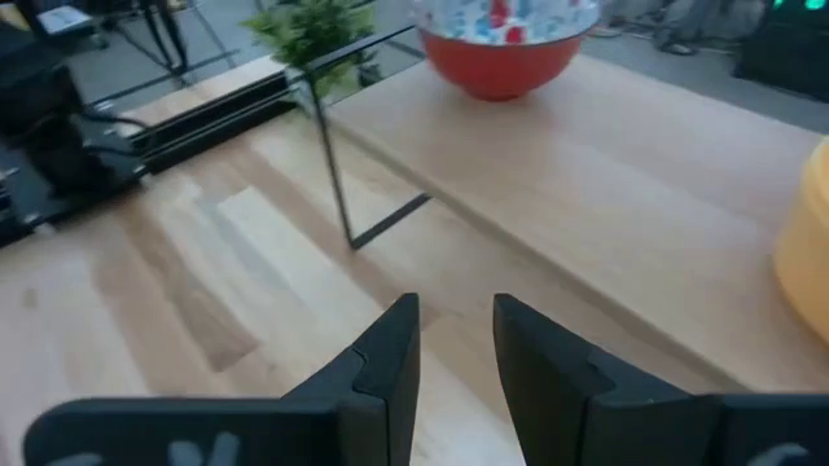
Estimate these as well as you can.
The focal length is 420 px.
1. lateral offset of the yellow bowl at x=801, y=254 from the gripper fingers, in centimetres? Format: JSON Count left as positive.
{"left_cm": -14}
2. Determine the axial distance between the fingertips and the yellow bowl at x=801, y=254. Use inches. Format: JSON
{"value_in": 2}
